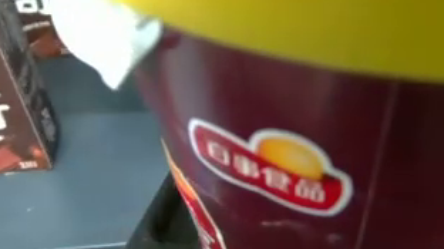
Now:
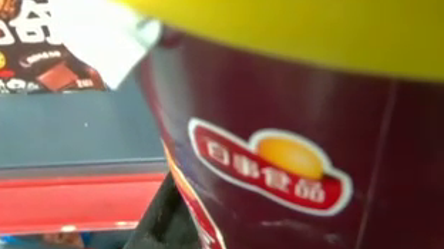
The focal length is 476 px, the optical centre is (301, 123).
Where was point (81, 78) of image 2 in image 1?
[25, 160]
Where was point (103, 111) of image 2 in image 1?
[48, 193]
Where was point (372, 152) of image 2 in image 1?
on the gripper
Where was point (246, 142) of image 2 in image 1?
on the gripper
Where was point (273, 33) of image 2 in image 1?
moved
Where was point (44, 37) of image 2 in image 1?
out of view
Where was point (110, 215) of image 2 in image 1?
out of view
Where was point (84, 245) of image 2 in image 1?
out of view
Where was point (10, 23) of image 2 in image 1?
out of view
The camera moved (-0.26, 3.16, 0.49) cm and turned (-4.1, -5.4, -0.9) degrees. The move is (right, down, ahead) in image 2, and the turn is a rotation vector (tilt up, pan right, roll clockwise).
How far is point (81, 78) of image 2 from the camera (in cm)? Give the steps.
Same point in image 1: (25, 160)
Lens distortion: small
Corrected for the turn = (25, 160) rotated by (4.1, 5.4, 0.9) degrees = (82, 121)
Shift in y = 121 - 78 = 43 px
Pixels from centre = 121 - 123 = -2 px
Depth = (focal length × move down - pixels from centre × move ahead) / shift = (476 × 3.16 - (-2) × 0.49) / 43 = (1504.16 - (-0.98)) / 43 = 1505.14 / 43 = 35.0 cm
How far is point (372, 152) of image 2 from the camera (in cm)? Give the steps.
Same point in image 1: it moves with the camera, so can't triangulate
Depth ≈ 4.3 cm
